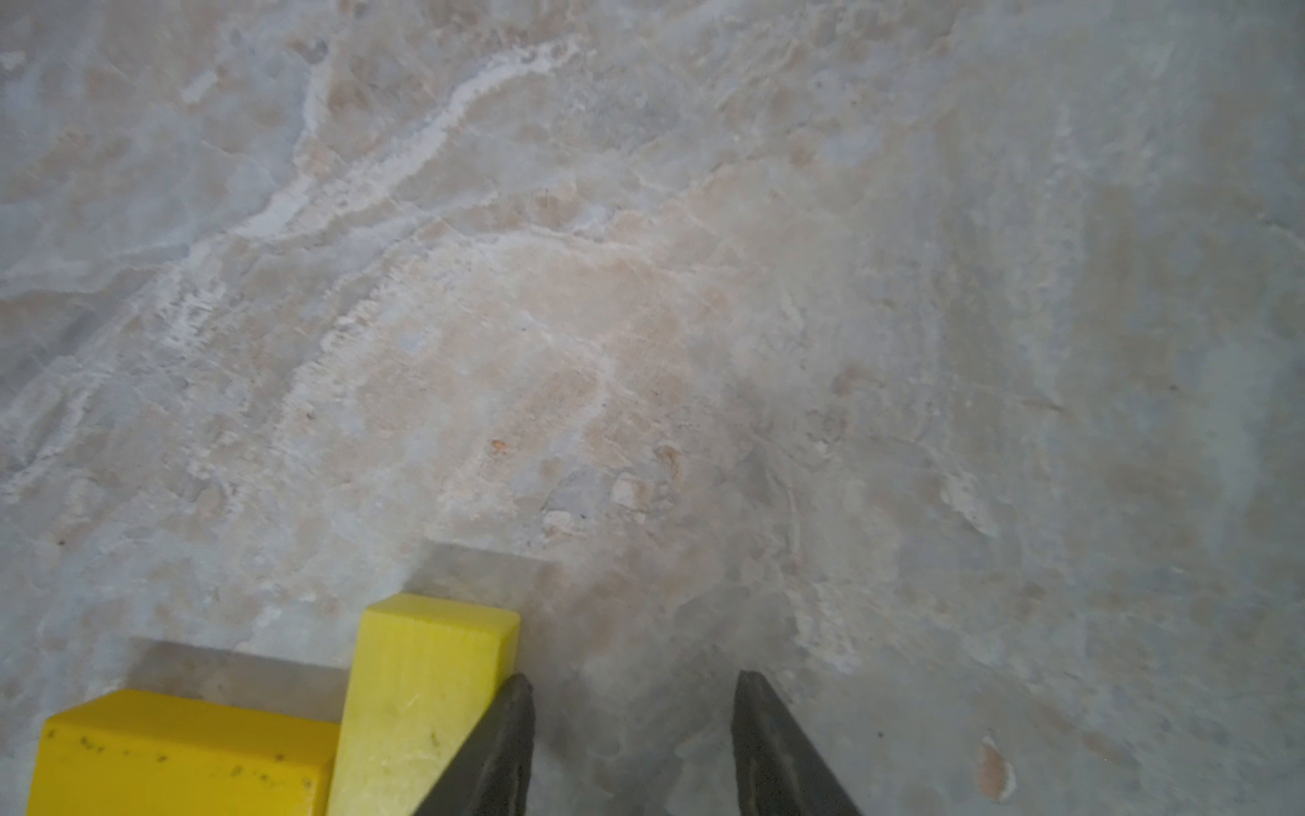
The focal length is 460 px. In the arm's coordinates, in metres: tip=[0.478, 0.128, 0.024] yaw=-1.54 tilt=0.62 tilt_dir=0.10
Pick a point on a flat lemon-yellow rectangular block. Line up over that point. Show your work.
Flat lemon-yellow rectangular block: pixel (425, 678)
Where the gripper would land: (636, 685)
Gap right in the image ~ -0.040 m
Gap up in the image ~ 0.004 m
Image right, in the arm's axes = (cos(yaw), sin(yaw)) = (cos(-1.54), sin(-1.54)) = (0.031, -1.000)
Image up, in the arm's axes = (-sin(yaw), cos(yaw)) = (1.000, 0.031)
Move = gap right * image right + gap up * image up = -0.040 * (0.031, -1.000) + 0.004 * (1.000, 0.031) = (0.003, 0.040) m
New position = tip + move = (0.478, 0.128) + (0.003, 0.040) = (0.481, 0.168) m
Length of the move = sqrt(0.003**2 + 0.040**2) = 0.040 m
Lined up before the move (within 0.02 m)? 0.040 >= 0.02, so no
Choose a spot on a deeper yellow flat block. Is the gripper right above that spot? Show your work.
Deeper yellow flat block: pixel (185, 748)
Where the gripper would land: (636, 685)
Gap right in the image ~ -0.088 m
Gap up in the image ~ -0.009 m
Image right, in the arm's axes = (cos(yaw), sin(yaw)) = (cos(-1.54), sin(-1.54)) = (0.031, -1.000)
Image up, in the arm's axes = (-sin(yaw), cos(yaw)) = (1.000, 0.031)
Move = gap right * image right + gap up * image up = -0.088 * (0.031, -1.000) + (-0.009) * (1.000, 0.031) = (-0.012, 0.088) m
New position = tip + move = (0.478, 0.128) + (-0.012, 0.088) = (0.466, 0.216) m
Length of the move = sqrt((-0.012)**2 + 0.088**2) = 0.089 m
Lined up (within 0.02 m)? 0.089 >= 0.02, so no
